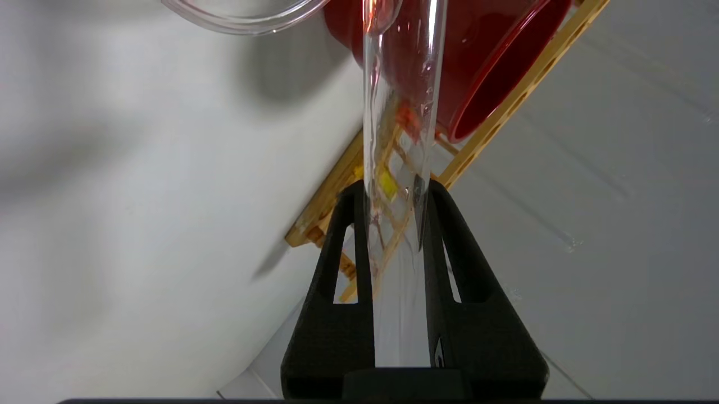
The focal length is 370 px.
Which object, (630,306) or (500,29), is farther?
(630,306)

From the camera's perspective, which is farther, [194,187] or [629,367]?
[629,367]

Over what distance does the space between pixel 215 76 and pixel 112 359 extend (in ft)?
0.769

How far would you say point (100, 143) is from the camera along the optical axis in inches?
5.52

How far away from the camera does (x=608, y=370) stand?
0.444 metres

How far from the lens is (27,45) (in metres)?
0.102

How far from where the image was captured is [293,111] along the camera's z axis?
22.4 centimetres

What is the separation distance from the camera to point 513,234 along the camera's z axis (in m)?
0.477

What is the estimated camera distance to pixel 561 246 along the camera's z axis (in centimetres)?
45.6

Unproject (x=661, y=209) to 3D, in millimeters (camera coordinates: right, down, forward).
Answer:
(342, 4, 413)

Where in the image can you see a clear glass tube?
(397, 168)

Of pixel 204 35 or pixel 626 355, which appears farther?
pixel 626 355

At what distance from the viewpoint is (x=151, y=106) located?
147mm

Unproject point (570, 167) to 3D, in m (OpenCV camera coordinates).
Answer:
(0.257, -0.048, 0.449)

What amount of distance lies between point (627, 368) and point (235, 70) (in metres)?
0.530

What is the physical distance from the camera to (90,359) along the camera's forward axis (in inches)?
9.57

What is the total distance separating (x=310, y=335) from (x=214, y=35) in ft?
0.398

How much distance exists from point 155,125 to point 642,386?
563mm
